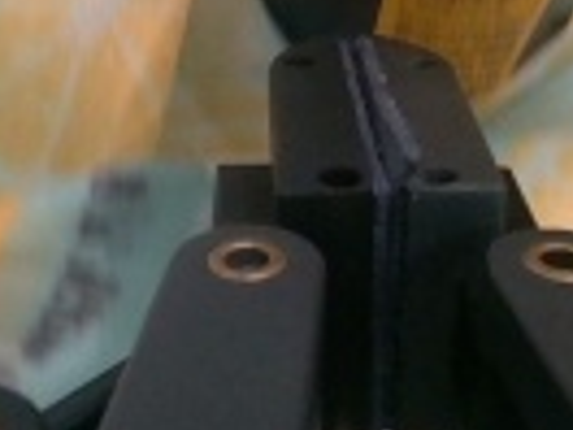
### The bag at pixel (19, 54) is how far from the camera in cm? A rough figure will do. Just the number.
13

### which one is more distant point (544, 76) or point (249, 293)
point (544, 76)

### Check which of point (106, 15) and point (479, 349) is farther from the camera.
point (106, 15)

